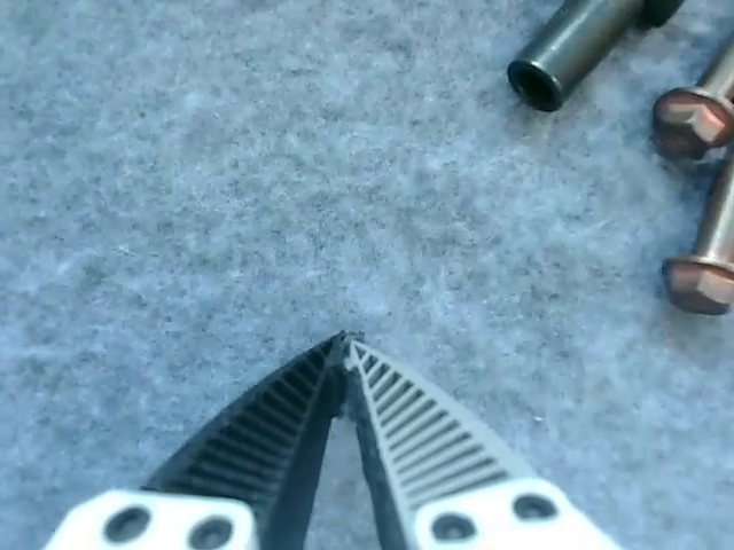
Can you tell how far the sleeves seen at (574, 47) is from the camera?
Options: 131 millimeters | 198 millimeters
131 millimeters
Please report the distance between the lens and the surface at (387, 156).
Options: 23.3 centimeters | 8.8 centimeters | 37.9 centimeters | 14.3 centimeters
14.3 centimeters
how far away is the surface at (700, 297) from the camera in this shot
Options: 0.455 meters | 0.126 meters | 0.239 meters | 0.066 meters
0.126 meters
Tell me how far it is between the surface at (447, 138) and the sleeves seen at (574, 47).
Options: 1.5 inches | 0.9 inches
1.5 inches
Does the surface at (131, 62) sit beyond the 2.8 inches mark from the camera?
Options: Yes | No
Yes
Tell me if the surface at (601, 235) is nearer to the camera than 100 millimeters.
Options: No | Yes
No
